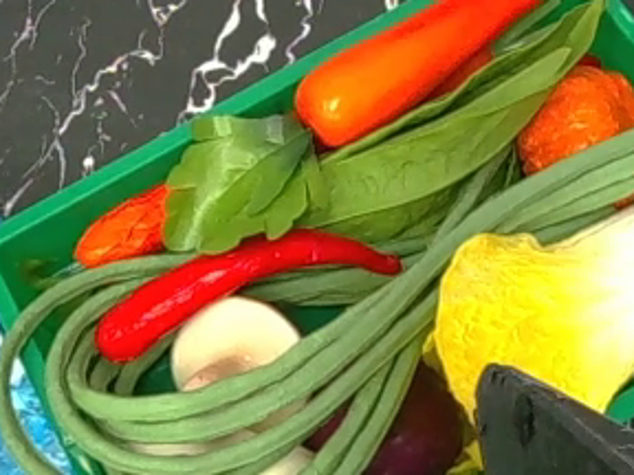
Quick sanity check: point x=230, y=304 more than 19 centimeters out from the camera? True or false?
True
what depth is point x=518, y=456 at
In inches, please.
5.1 inches
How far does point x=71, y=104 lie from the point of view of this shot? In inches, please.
21.3 inches
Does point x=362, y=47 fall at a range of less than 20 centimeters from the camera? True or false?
False
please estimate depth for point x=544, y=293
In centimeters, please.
39.0 centimeters
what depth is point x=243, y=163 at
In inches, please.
18.0 inches
